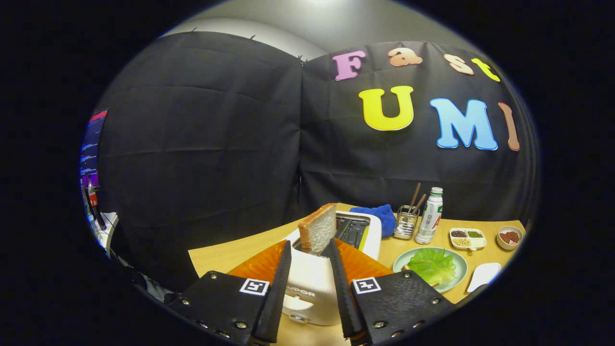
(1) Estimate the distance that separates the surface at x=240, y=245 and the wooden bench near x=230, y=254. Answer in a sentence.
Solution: They're about 2.3 inches apart.
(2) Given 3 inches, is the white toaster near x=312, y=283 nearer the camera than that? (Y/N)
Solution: N
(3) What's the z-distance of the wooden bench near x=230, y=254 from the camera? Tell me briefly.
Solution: Roughly 13.5 inches from the viewpoint.
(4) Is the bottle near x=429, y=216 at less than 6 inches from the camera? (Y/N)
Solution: N
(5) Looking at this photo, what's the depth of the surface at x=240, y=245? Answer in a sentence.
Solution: The depth is 15.7 inches.
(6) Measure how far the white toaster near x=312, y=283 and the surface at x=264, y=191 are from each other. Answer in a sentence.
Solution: It's about 34.8 inches.
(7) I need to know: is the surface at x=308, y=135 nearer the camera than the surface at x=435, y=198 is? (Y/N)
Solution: N
